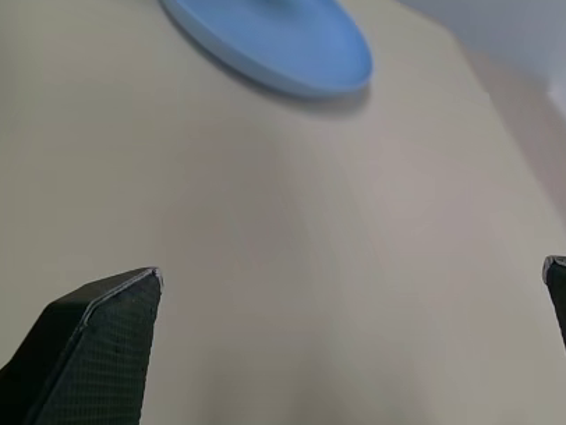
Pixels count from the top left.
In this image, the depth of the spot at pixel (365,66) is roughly 46 centimetres.
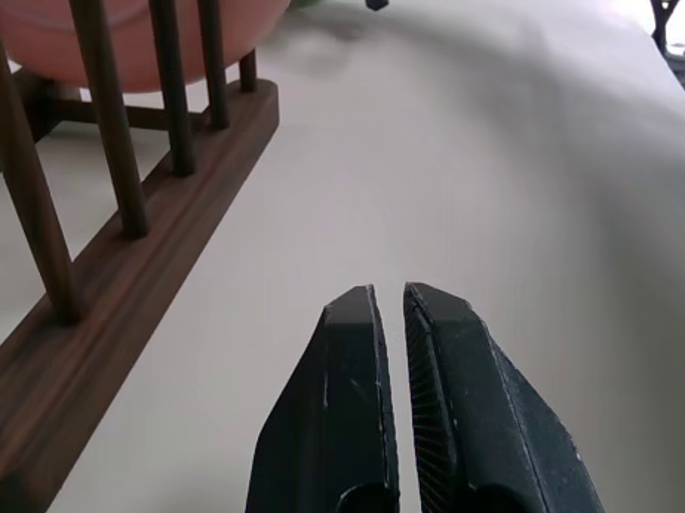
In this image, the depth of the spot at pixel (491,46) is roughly 39 centimetres.
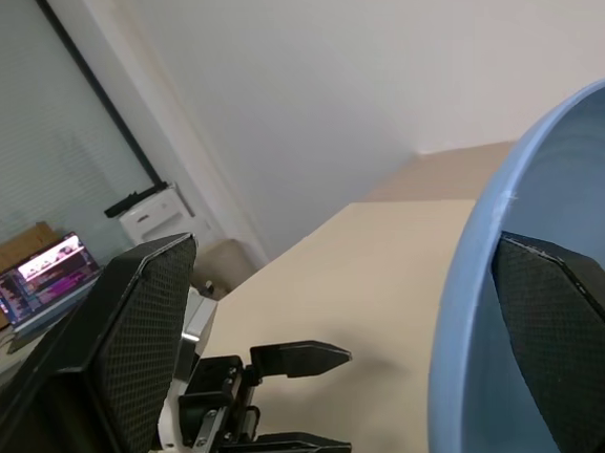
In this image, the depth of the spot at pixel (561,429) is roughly 7 centimetres.
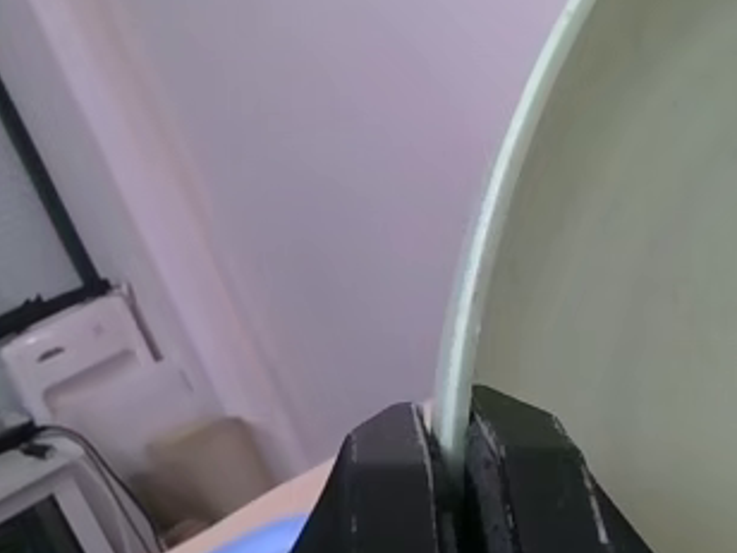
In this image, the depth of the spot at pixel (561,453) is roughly 7 centimetres.
